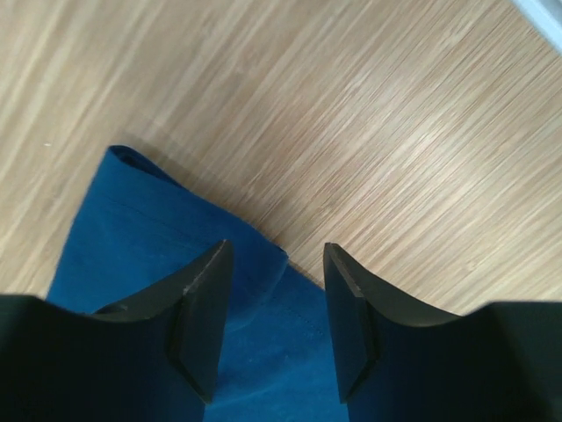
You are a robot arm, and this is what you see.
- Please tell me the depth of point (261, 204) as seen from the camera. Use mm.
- 167 mm
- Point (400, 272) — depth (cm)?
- 17.3 cm
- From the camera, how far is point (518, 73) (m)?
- 0.140 m
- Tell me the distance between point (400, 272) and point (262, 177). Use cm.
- 8.4 cm
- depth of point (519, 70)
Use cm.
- 14.0 cm
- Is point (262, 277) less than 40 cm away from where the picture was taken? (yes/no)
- yes
